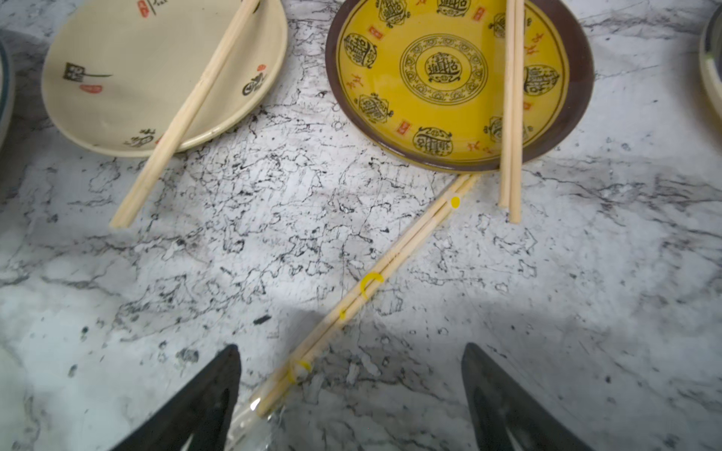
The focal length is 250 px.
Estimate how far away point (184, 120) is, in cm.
13.6
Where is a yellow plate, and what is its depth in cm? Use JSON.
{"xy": [429, 161], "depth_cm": 13.1}
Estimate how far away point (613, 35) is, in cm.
17.6
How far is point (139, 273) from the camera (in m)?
0.14
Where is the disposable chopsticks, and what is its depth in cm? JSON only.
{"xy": [363, 289], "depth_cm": 12.6}
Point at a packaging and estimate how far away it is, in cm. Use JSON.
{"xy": [244, 426], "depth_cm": 11.3}
